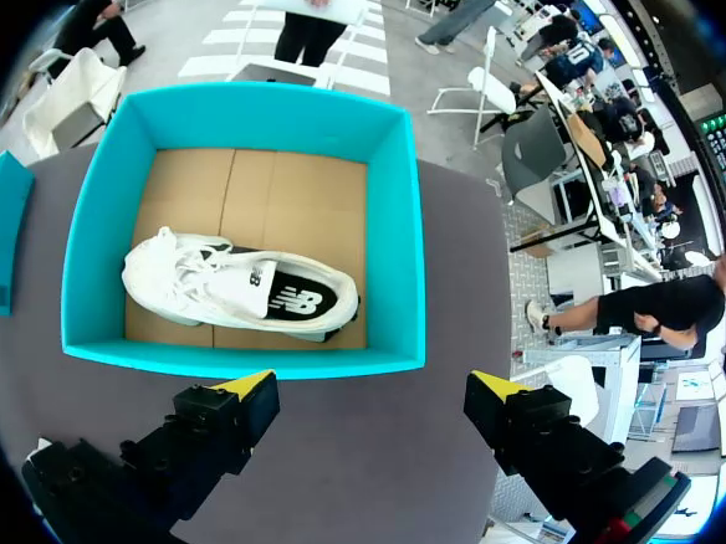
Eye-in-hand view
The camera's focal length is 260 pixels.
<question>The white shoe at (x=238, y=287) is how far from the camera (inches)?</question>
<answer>8.8</answer>
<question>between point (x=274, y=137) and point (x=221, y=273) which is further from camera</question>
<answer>point (x=274, y=137)</answer>
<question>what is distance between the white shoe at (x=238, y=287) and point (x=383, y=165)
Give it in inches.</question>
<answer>9.5</answer>
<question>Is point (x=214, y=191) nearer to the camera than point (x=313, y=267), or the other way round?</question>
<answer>point (x=313, y=267)</answer>
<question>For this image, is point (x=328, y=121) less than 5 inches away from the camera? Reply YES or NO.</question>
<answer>NO</answer>
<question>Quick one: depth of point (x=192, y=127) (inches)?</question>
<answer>10.3</answer>
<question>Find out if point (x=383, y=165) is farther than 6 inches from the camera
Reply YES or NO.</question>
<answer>YES</answer>
